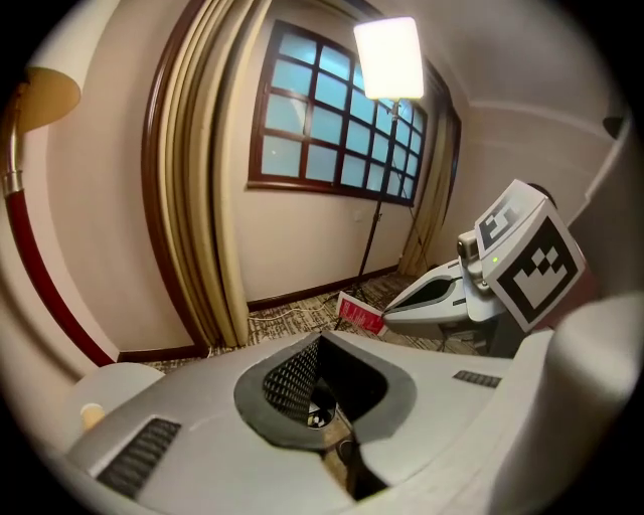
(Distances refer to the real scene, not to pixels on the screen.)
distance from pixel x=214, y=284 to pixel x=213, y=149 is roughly 0.56 meters
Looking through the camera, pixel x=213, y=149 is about 0.42 meters away.
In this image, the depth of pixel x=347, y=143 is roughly 0.94 meters.
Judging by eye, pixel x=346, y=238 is 1.28 meters from the camera.
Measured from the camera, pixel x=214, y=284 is 0.61 meters away.
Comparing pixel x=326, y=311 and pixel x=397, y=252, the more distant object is pixel x=397, y=252.
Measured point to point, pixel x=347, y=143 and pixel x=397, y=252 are 1.47 meters apart.
